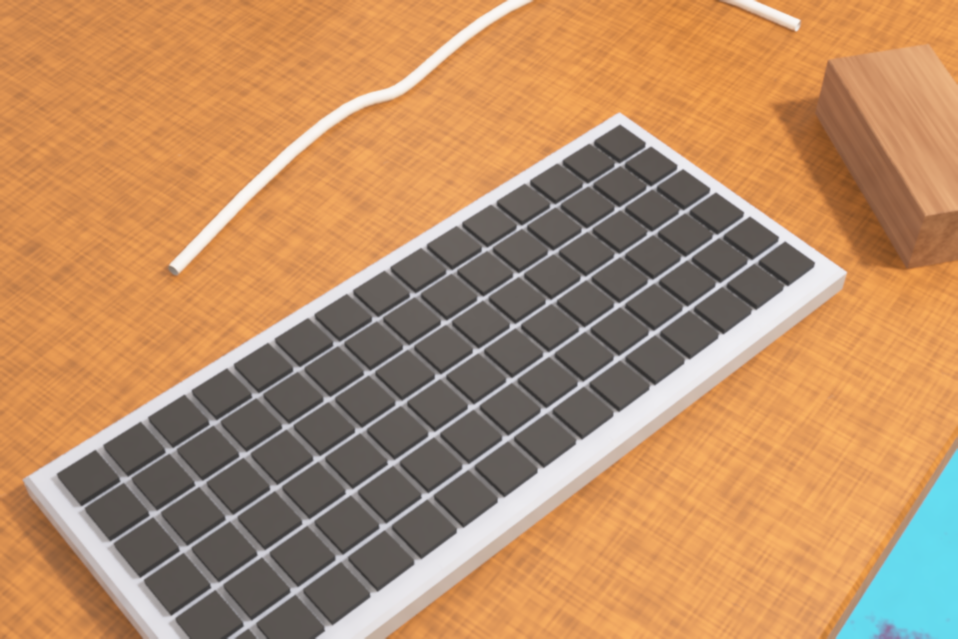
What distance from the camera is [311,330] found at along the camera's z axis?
544 mm

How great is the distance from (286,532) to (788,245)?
0.23 metres

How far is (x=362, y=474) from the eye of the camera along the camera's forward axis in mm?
500

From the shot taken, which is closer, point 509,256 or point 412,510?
point 412,510

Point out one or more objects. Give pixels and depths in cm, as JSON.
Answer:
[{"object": "block", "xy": [899, 145], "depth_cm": 59.0}]

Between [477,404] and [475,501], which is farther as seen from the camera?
[477,404]

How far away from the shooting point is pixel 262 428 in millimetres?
514

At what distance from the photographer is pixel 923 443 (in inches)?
20.86

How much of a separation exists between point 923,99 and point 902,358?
125 millimetres

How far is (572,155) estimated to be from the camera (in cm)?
60.9

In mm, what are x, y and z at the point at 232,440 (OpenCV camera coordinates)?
(-90, 44, 514)

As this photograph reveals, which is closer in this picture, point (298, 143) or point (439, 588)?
point (439, 588)

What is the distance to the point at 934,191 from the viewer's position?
0.57 metres

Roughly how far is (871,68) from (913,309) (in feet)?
0.39

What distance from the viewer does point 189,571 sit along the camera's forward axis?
47.5 centimetres

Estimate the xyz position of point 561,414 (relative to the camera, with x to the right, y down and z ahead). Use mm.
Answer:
(30, 35, 518)

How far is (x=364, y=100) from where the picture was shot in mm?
651

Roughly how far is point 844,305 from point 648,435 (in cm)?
10.9
